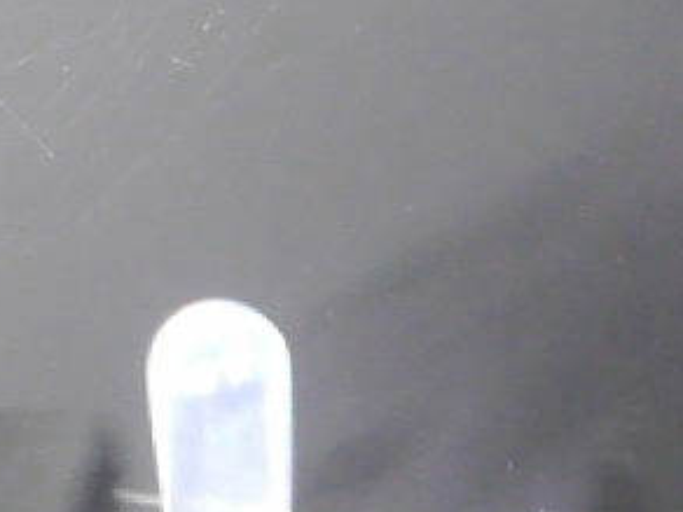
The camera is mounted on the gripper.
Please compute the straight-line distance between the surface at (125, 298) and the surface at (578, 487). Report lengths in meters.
0.11m.
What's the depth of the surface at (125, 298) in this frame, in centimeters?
26cm.
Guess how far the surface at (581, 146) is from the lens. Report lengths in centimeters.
25cm.
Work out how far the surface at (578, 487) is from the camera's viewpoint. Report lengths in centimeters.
23cm.
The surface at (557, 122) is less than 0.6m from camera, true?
Yes.
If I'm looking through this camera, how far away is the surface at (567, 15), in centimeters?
25cm.
